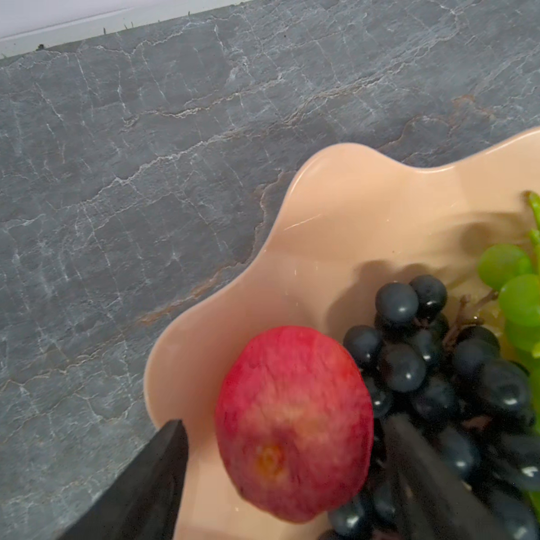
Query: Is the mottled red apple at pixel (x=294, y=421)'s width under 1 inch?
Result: no
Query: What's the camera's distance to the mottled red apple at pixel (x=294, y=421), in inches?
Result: 3.7 inches
